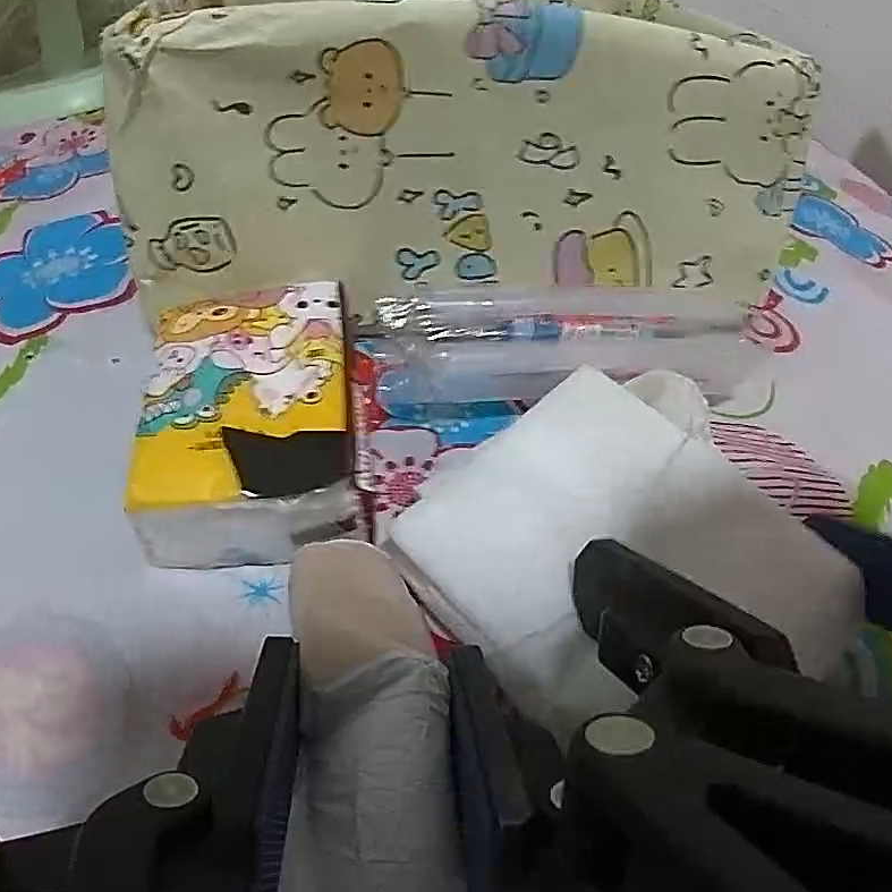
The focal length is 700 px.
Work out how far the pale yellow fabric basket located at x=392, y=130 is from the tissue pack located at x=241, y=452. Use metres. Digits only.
0.085
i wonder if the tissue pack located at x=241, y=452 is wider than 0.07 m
No.
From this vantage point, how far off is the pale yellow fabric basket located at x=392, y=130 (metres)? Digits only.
0.152
